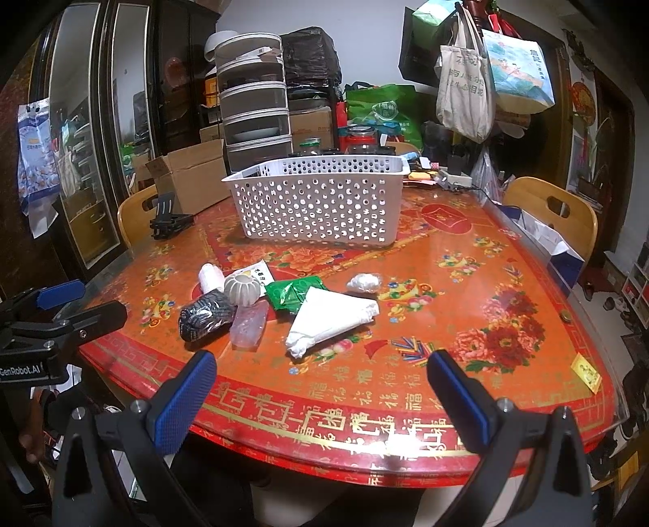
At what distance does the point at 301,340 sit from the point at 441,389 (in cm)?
14.8

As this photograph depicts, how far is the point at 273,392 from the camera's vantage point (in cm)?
19.8

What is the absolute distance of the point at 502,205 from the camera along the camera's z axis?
647 millimetres

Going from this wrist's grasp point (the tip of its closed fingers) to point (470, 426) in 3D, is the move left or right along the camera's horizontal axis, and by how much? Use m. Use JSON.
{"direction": "right", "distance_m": 0.049}

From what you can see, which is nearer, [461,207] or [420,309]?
[420,309]

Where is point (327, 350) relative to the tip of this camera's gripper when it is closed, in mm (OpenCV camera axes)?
(3, 34, 104)

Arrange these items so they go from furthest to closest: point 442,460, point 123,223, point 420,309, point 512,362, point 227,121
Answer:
point 227,121, point 123,223, point 420,309, point 512,362, point 442,460

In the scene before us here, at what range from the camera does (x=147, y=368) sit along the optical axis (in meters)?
0.216

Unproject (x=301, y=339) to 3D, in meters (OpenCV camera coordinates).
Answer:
(-0.019, 0.056, 0.219)

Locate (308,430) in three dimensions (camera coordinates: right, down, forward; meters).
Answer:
(-0.011, 0.119, 0.168)

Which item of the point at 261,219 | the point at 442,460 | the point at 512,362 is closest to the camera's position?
the point at 442,460

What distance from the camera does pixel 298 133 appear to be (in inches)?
40.37

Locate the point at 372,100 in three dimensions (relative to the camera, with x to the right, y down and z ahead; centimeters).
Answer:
(24.1, -86.7, 97.7)

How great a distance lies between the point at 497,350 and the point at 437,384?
0.173 metres

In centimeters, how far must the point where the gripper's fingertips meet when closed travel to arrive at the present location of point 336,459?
9.8

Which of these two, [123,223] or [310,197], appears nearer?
[310,197]

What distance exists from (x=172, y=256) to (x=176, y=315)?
19.9cm

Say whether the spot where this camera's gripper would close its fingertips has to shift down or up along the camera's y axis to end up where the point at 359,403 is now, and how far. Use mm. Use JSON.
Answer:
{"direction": "down", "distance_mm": 67}

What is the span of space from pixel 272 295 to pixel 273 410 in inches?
5.43

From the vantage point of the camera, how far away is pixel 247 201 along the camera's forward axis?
1.245 feet

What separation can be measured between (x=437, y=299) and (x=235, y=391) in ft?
0.795

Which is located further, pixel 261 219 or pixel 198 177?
pixel 198 177

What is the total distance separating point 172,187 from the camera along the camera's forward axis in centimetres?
53.8

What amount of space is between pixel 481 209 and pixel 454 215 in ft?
0.380

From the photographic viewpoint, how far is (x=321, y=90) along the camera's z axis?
0.920 m

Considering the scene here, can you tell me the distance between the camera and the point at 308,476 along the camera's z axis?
14.5 centimetres

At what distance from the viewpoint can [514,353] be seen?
19.3 centimetres
